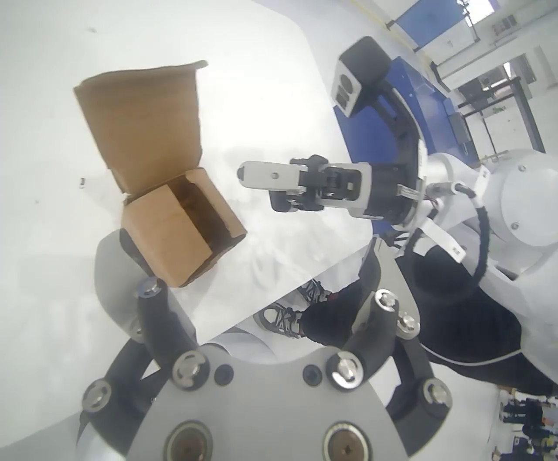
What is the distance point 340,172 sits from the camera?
0.172 metres

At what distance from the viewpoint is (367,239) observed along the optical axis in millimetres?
490

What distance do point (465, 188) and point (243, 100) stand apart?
34.6cm

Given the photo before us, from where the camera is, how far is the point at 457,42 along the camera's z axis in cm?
368.1

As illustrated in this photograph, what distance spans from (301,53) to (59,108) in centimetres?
50.6

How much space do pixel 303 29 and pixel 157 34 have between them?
2251 millimetres

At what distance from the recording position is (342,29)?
230.7 centimetres

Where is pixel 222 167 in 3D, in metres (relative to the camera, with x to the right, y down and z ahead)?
(-0.072, -0.092, 0.306)

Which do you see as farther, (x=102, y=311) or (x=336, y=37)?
(x=336, y=37)

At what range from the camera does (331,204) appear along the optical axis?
0.188 metres

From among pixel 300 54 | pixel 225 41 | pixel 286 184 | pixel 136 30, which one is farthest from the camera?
pixel 300 54

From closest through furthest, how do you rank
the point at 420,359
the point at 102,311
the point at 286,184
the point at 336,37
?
1. the point at 420,359
2. the point at 286,184
3. the point at 102,311
4. the point at 336,37

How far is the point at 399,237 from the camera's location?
6.116 ft

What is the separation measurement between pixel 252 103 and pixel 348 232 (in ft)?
1.040

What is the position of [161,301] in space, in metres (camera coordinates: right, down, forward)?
(-0.041, 0.026, 0.076)

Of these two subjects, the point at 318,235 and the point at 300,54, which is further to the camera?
the point at 300,54

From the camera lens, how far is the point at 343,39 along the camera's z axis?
2.256 meters

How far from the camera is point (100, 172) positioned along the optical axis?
22.0 cm

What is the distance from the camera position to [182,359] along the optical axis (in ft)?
0.188

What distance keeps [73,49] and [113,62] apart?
0.149 ft

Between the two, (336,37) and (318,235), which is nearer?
(318,235)

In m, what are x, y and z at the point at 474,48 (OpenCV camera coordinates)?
(4.212, -3.757, 3.723)

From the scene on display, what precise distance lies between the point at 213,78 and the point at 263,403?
413 millimetres
